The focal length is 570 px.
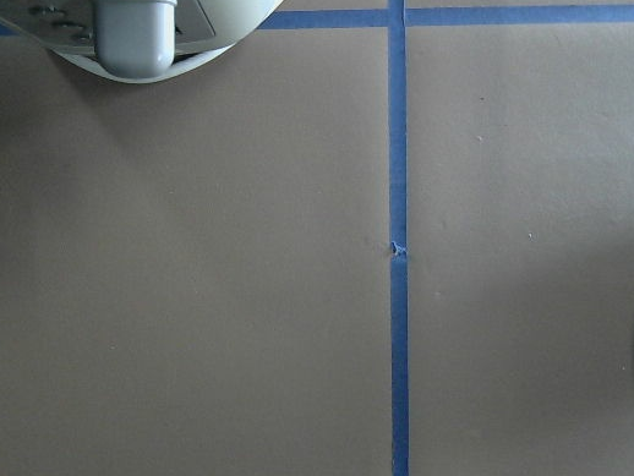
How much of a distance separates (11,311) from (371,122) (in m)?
0.240

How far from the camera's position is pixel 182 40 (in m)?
0.275

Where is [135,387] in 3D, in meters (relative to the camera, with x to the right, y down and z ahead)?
(-0.109, 0.090, 0.340)

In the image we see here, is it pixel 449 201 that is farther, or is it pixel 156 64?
pixel 449 201

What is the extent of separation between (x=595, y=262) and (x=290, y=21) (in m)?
0.228

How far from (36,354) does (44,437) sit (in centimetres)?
5.1

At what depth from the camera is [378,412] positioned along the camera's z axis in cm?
34.7

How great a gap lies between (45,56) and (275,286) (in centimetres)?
18.8

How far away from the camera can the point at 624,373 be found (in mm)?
351

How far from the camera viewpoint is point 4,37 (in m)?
0.318

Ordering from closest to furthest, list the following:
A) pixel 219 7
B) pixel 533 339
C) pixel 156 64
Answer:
pixel 156 64 < pixel 219 7 < pixel 533 339

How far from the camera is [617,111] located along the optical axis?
336 millimetres

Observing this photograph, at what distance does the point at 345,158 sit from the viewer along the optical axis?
33.3cm

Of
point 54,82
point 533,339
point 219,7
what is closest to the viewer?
point 219,7

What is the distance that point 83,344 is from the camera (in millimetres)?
336

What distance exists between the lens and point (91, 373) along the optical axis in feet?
1.108

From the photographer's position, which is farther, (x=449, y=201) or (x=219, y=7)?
(x=449, y=201)

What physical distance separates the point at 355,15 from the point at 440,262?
152 mm

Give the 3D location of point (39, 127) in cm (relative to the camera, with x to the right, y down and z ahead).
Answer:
(-16.1, -6.4, 32.4)

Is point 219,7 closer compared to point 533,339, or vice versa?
point 219,7

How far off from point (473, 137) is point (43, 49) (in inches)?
9.98

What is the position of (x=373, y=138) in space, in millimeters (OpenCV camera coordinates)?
(33, -58, 332)

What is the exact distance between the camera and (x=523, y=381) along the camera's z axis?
34.9 cm
